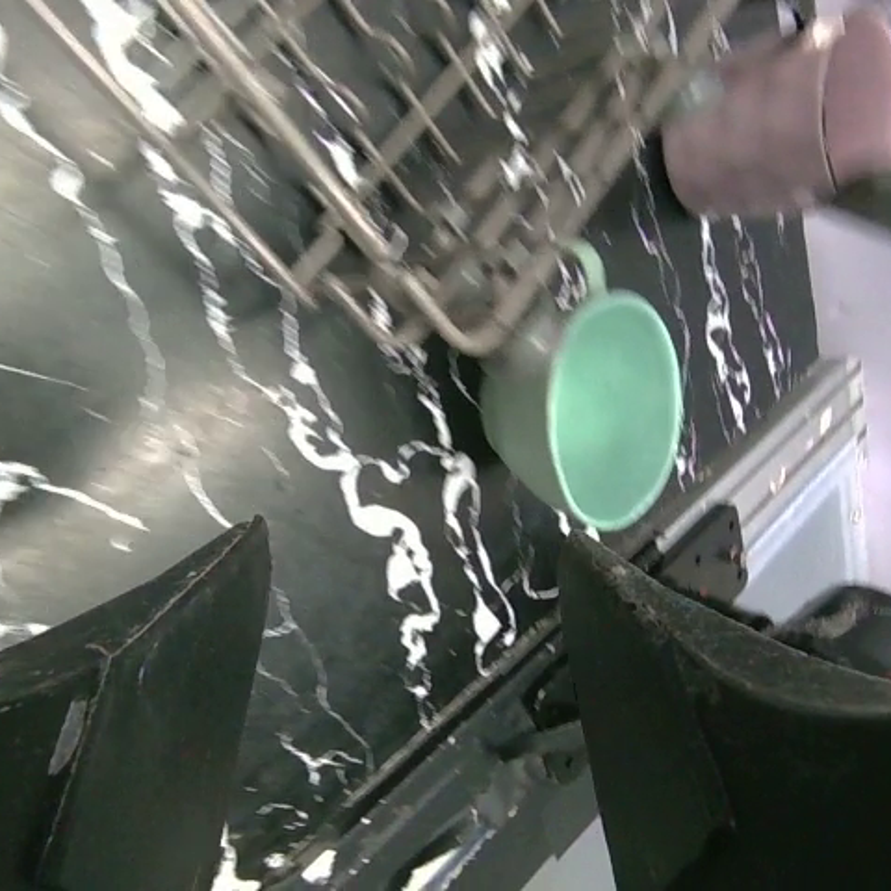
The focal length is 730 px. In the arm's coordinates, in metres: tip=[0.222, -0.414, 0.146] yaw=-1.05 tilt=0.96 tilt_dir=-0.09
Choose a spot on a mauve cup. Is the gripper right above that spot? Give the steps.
Mauve cup: at (806, 119)
Going straight down, the gripper lands at: (176, 466)
Offset right in the picture ≈ 0.257 m
Offset up in the picture ≈ 0.142 m
Picture right, in the arm's axes = (cos(yaw), sin(yaw)) = (cos(-1.05), sin(-1.05)) = (0.498, -0.867)
Picture up, in the arm's axes = (-sin(yaw), cos(yaw)) = (0.867, 0.498)
Move = offset right · picture right + offset up · picture up = 0.257 · (0.498, -0.867) + 0.142 · (0.867, 0.498) = (0.251, -0.152) m
Target = tip + move = (0.222, -0.414) + (0.251, -0.152) = (0.473, -0.566) m
Distance to move = √(0.251² + (-0.152)²) = 0.293 m
Lined up (within 0.02 m)? 0.293 ≥ 0.02, so no
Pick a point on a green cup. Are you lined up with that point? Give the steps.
Green cup: at (583, 403)
Going straight down, the gripper lands at: (176, 466)
Offset right in the picture ≈ 0.180 m
Offset up in the picture ≈ 0.015 m
Picture right, in the arm's axes = (cos(yaw), sin(yaw)) = (cos(-1.05), sin(-1.05)) = (0.498, -0.867)
Picture up, in the arm's axes = (-sin(yaw), cos(yaw)) = (0.867, 0.498)
Move = offset right · picture right + offset up · picture up = 0.180 · (0.498, -0.867) + 0.015 · (0.867, 0.498) = (0.103, -0.149) m
Target = tip + move = (0.222, -0.414) + (0.103, -0.149) = (0.325, -0.563) m
Distance to move = √(0.103² + (-0.149)²) = 0.181 m
Lined up (within 0.02 m)? 0.181 ≥ 0.02, so no
